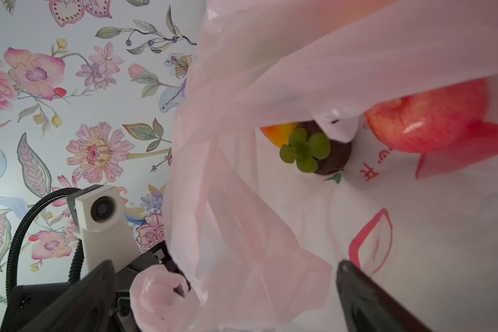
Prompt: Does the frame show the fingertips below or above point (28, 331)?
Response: Above.

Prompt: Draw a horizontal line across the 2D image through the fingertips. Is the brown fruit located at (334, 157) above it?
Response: Yes.

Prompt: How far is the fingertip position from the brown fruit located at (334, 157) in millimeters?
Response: 161 mm.

